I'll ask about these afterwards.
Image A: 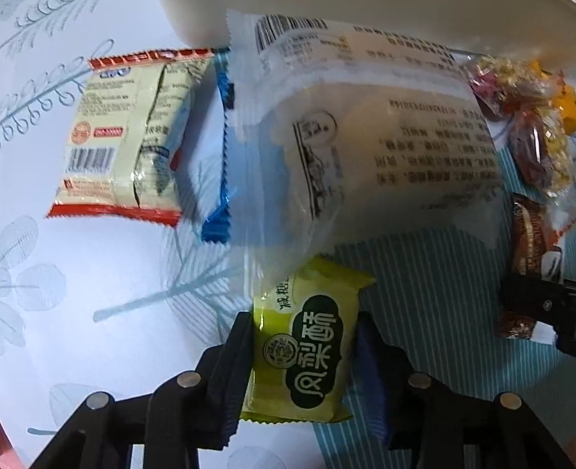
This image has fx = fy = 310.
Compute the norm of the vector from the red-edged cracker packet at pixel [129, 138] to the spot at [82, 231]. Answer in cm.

4.8

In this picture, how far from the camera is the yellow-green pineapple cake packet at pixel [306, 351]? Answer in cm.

10.4

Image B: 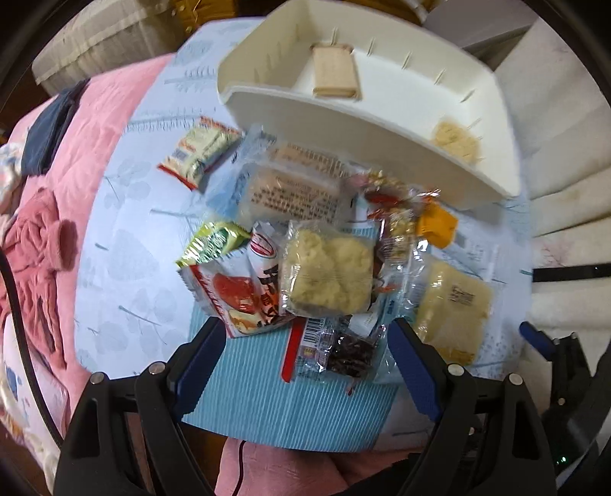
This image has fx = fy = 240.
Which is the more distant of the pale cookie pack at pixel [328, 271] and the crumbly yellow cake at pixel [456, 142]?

crumbly yellow cake

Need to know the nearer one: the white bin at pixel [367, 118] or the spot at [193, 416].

white bin at pixel [367, 118]

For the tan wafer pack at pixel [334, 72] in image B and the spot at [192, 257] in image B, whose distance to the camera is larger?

tan wafer pack at pixel [334, 72] in image B

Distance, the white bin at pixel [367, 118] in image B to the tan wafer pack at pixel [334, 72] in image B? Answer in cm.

15.7

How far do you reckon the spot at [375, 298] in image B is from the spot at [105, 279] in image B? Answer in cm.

30.2

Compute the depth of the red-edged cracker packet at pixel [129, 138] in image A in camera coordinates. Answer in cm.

11.4

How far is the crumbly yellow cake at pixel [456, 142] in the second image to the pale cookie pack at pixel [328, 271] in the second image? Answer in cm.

23.7

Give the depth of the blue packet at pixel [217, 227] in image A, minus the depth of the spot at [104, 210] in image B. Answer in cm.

-10.2

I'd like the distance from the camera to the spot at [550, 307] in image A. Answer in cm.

9.8

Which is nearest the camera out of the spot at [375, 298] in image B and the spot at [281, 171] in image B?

spot at [281, 171] in image B

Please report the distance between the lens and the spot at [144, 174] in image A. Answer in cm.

11.2

